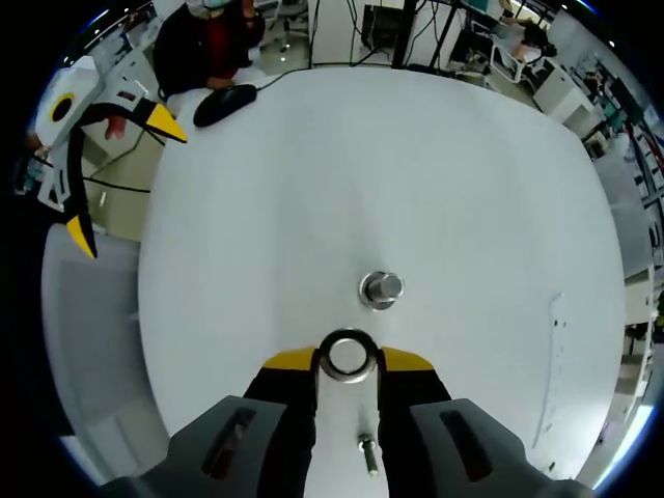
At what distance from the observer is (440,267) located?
214mm

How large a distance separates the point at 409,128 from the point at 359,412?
348mm

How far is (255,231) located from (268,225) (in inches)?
0.58

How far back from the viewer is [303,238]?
21.7 cm

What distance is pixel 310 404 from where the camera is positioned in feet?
0.201

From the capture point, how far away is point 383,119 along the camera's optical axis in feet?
0.845

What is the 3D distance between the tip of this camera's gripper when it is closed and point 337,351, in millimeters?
74

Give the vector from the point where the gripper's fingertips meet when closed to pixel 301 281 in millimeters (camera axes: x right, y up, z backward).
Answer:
(-41, 35, -82)

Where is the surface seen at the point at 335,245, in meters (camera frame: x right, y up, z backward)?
(-0.004, 0.009, -0.216)

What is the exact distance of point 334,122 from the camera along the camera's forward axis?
0.253m

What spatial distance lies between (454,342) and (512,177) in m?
0.261

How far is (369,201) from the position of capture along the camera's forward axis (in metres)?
0.228

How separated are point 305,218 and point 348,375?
0.155 metres

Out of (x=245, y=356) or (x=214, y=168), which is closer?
(x=245, y=356)

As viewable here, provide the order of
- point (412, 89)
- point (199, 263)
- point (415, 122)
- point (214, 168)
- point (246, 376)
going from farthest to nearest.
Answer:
point (412, 89) → point (415, 122) → point (214, 168) → point (199, 263) → point (246, 376)

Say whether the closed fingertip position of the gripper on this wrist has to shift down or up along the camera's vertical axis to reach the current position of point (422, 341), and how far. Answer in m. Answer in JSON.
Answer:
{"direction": "down", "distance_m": 0.025}

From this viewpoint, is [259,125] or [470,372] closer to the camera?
[470,372]

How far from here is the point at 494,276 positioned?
0.213 meters

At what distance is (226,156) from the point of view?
240 millimetres

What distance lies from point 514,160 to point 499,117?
0.377ft

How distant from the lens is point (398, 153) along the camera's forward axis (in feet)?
0.802

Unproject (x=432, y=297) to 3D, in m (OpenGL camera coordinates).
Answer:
(0.093, -0.044, -0.206)

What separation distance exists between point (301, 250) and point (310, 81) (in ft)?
0.935

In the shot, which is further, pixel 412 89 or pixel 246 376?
pixel 412 89

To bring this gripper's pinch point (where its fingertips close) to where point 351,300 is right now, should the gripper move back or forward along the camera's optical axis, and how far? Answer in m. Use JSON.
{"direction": "forward", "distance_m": 0.079}

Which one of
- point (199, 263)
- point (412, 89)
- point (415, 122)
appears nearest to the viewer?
point (199, 263)

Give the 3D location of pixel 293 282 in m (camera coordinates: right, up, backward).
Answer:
(-0.045, -0.027, -0.207)
